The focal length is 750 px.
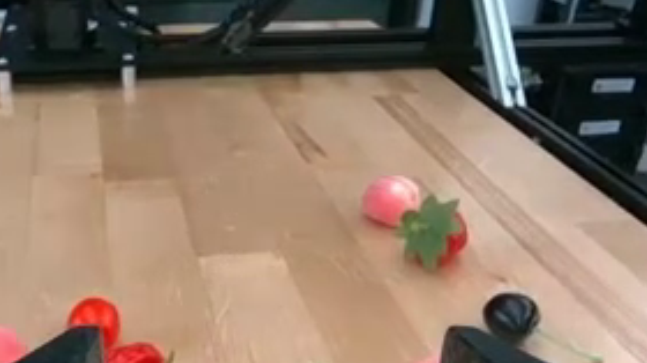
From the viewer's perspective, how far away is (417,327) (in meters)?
0.370

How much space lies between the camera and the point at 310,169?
52.4 centimetres

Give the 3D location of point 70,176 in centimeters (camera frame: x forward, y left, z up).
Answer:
(48.1, 16.8, 0.3)

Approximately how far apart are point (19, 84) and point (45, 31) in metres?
0.052

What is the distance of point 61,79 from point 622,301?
470 mm

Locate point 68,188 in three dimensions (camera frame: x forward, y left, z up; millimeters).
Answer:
(467, 165, -4)

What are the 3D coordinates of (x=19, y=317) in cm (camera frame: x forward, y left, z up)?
(34.2, 14.7, -6.6)

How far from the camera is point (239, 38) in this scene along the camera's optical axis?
68.3cm

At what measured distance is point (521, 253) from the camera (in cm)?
44.7

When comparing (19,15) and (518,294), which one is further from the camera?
(19,15)

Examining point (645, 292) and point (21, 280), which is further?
point (645, 292)

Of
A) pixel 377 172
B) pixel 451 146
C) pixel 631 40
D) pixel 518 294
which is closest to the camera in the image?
pixel 518 294

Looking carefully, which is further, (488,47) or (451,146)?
(488,47)

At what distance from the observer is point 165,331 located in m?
0.346

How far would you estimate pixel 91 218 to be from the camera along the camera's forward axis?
43.6 cm

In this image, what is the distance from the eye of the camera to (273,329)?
35.5 cm

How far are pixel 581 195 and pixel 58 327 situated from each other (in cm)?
35.2

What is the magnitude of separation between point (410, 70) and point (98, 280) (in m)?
0.448

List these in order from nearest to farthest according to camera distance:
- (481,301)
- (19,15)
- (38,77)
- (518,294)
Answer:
(518,294) → (481,301) → (38,77) → (19,15)

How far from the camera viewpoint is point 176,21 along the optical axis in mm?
907

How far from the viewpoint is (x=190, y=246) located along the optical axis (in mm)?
417

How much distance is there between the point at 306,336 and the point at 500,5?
43.8cm

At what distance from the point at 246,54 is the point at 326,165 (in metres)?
0.208
